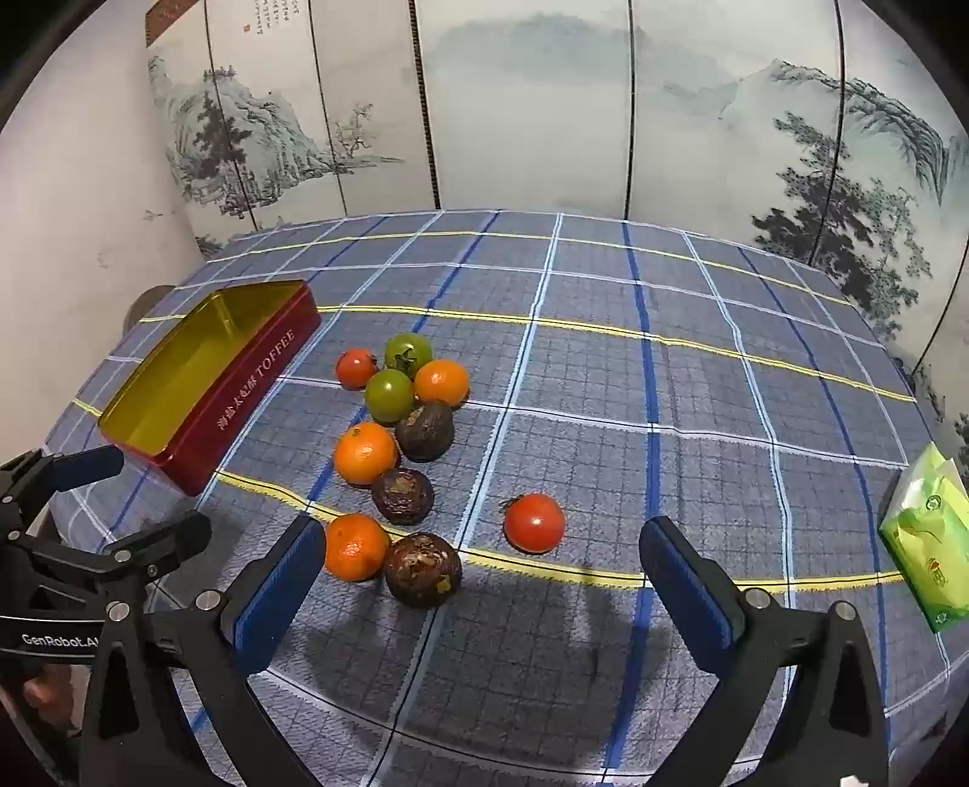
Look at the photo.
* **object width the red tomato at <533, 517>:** 3.1 centimeters
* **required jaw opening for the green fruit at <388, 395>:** 3.4 centimeters
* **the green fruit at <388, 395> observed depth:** 24.2 centimeters
